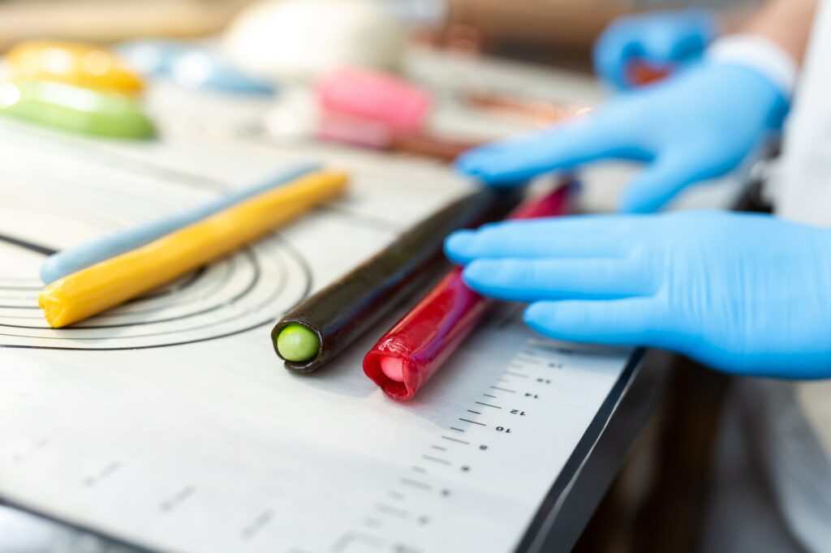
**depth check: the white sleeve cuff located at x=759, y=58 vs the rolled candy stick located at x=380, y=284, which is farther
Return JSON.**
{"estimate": "white sleeve cuff"}

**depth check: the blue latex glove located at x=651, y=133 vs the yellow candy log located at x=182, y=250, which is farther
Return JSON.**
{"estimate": "blue latex glove"}

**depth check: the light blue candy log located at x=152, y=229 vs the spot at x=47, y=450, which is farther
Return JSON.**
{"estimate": "light blue candy log located at x=152, y=229"}

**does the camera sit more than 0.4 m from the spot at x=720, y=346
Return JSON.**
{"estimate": true}

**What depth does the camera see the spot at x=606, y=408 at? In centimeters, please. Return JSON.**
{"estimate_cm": 43.6}

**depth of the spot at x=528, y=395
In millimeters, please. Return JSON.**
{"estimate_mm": 439}

